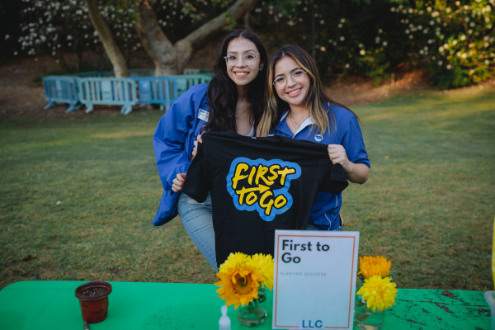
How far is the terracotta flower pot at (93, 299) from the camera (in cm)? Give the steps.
Opposite edges: (93, 281), (93, 323)
Real span ≈ 17.4 cm
Span in pixels = 323 − 281 = 42 px
Focal length ≈ 370 px
Distance from the camera = focal length × real span ÷ span in pixels = 370 × 17.4 ÷ 42 = 153.3 cm
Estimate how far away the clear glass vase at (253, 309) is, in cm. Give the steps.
Opposite edges: (265, 291), (240, 321)
Real span ≈ 16.3 cm
Span in pixels = √((265 − 240)² + (321 − 291)²) = 39 px
Distance from the camera = focal length × real span ÷ span in pixels = 370 × 16.3 ÷ 39 = 154.6 cm
